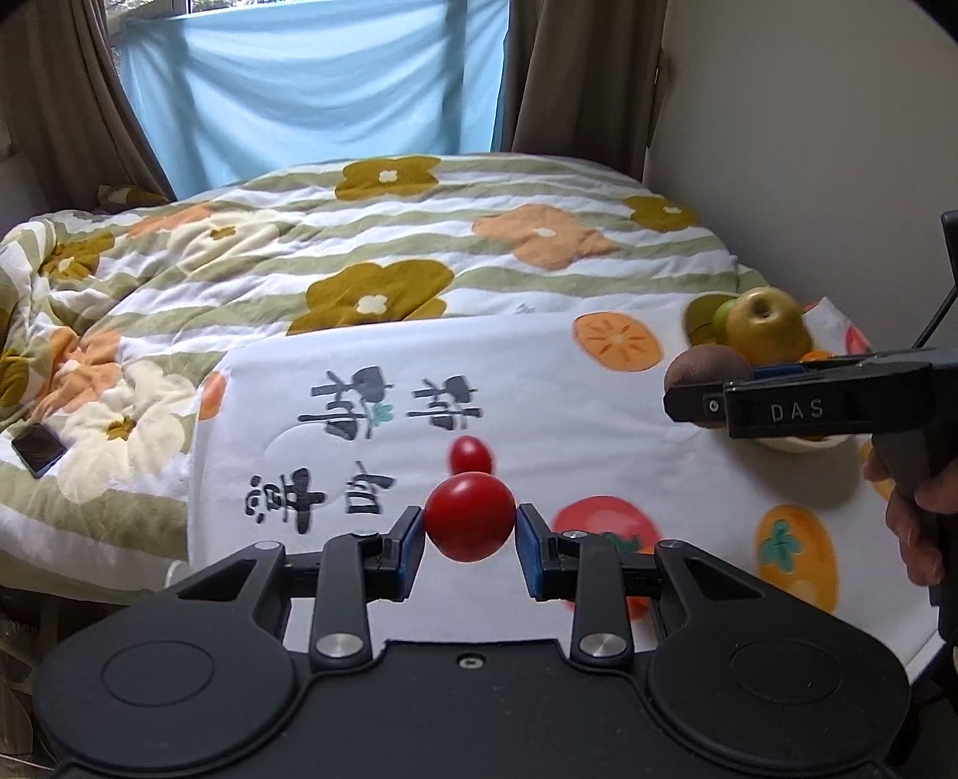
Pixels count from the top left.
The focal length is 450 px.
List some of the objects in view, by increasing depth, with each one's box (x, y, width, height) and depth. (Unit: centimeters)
- white plate: [755, 435, 95, 19], 28.4 cm
- yellow green apple: [713, 286, 101, 80], 28.9 cm
- floral striped bedding: [0, 155, 762, 447], 66.4 cm
- light blue cloth: [117, 0, 391, 198], 102.1 cm
- brown curtain: [502, 0, 165, 180], 111.8 cm

